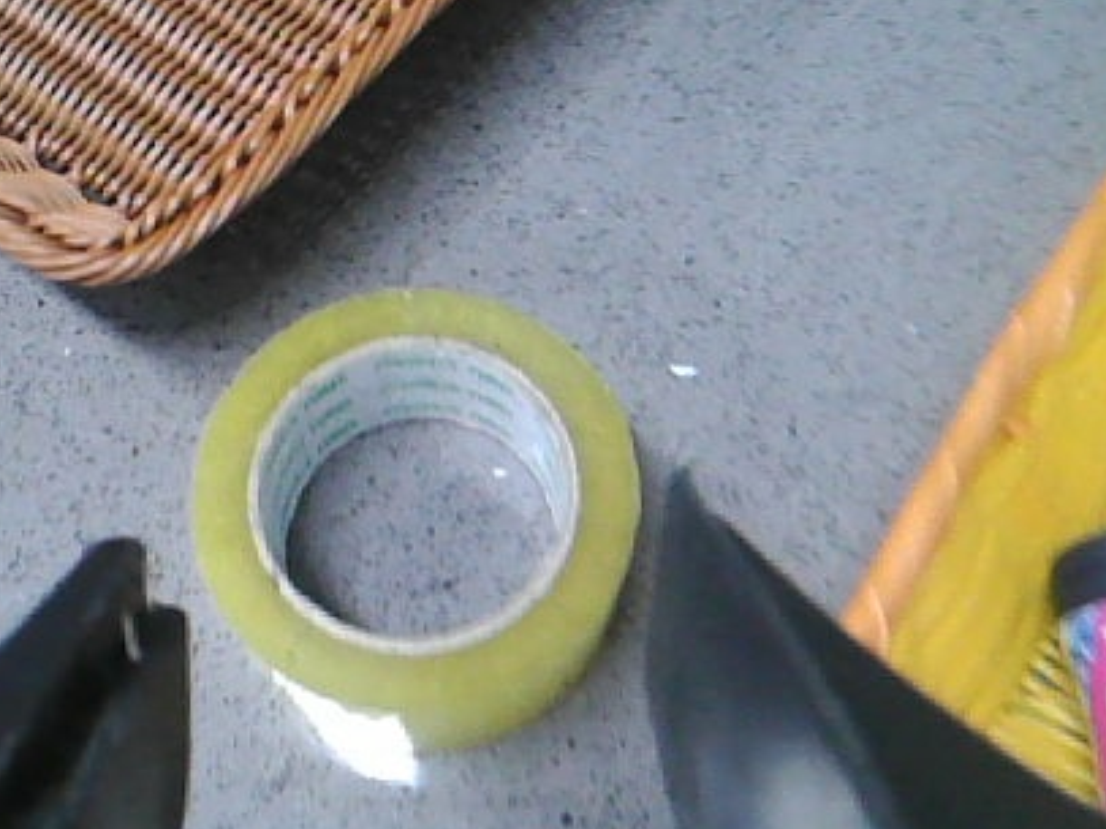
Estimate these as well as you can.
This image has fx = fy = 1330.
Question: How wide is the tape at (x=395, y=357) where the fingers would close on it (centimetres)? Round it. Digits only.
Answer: 11

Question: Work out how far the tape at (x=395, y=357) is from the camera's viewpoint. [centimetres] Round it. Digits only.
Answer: 35

